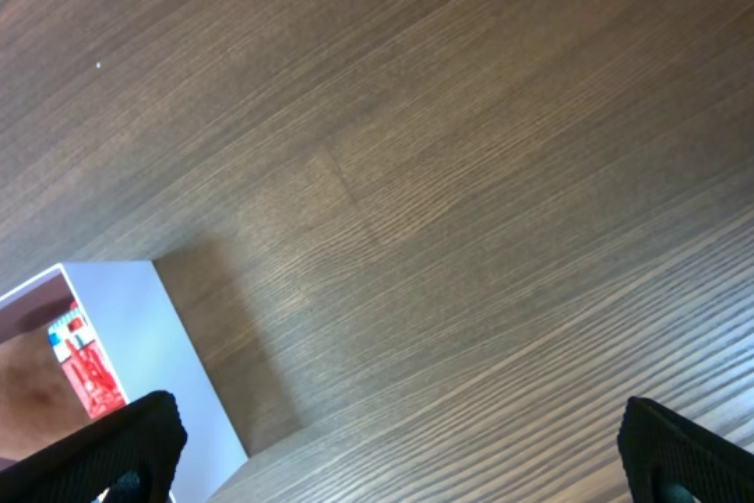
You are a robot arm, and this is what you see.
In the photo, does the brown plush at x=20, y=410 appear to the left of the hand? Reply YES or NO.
YES
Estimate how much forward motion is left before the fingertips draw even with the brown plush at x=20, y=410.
Still 17.0 centimetres.
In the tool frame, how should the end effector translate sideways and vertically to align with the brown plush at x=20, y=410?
Move the gripper 27.2 centimetres left and 16.6 centimetres down.
